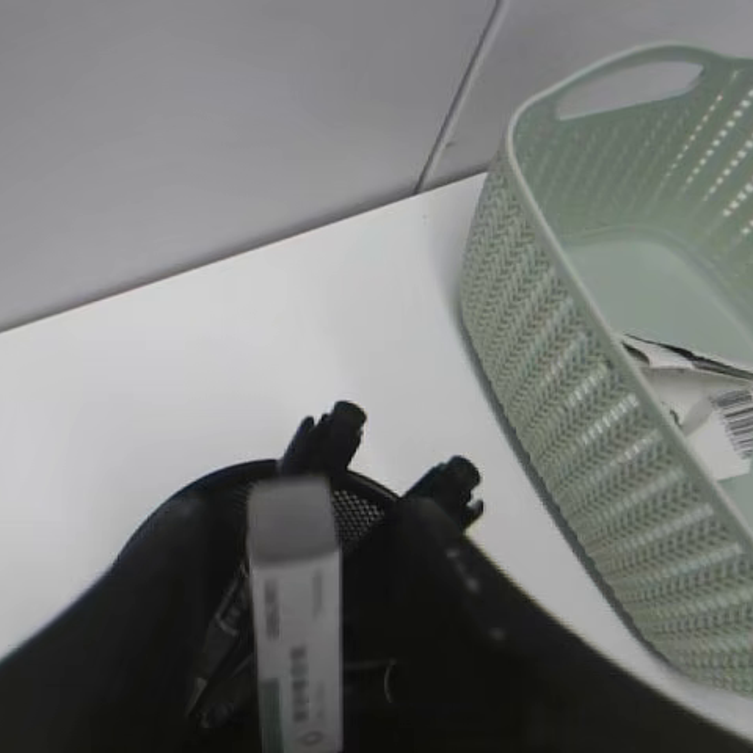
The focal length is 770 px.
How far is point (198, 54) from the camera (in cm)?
22.7
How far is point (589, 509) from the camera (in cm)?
26.0
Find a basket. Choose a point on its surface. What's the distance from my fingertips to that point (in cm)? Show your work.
Where the fingertips would meet: pixel (298, 552), depth ≈ 12.0 cm
Basket: pixel (634, 218), depth ≈ 35.4 cm
Forward = object depth − fingertip depth = 35.4 − 12.0 = 23.4 cm
Right of the fingertips ≈ 15.7 cm
Down from the fingertips ≈ -9.1 cm
Straight-line distance = √(forward² + right² + down²) = √(23.4² + 15.7² + (-9.1)²) = 29.6 cm
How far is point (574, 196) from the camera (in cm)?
32.8
